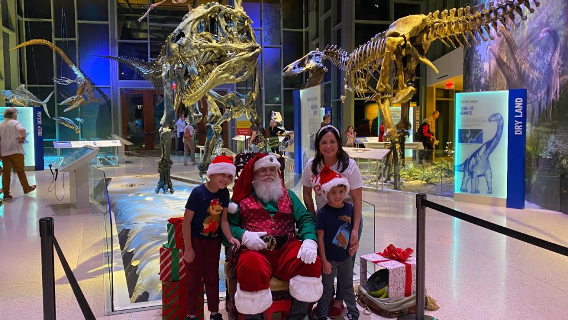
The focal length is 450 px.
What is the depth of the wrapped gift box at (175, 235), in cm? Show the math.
Edges: (175, 217), (176, 248)
Real size ≈ 22.5 cm
Size in pixels = √((176 - 175)² + (248 - 217)²) = 31 px
Distance from the camera = focal length · real size / size in pixels = 450 · 22.5 / 31 = 326.6 cm
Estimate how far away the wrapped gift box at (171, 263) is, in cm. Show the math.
Edges: (163, 245), (163, 281)
Real size ≈ 25.6 cm
Size in pixels = 281 - 245 = 36 px
Distance from the camera = focal length · real size / size in pixels = 450 · 25.6 / 36 = 320.0 cm
